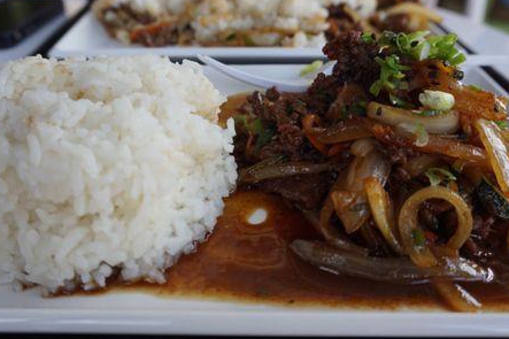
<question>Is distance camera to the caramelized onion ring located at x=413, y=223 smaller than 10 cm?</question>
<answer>No.</answer>
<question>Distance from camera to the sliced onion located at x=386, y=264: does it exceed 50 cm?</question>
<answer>No.</answer>
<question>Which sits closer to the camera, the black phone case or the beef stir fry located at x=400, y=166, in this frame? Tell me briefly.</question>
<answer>The beef stir fry is closest.</answer>
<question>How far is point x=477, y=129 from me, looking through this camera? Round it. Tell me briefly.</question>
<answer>I'd say 28 cm.</answer>
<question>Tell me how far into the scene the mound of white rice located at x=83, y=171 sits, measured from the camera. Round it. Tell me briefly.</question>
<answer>The mound of white rice located at x=83, y=171 sits about 26 cm away.</answer>
